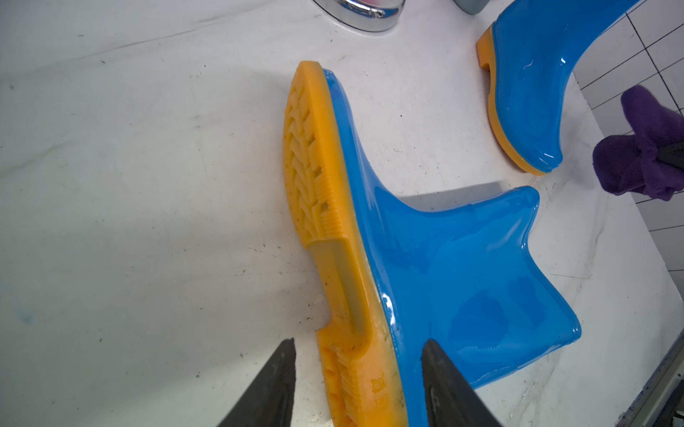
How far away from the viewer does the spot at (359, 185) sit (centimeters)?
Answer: 13.3 cm
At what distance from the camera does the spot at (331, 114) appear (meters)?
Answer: 0.131 m
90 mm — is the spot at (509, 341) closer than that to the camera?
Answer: No
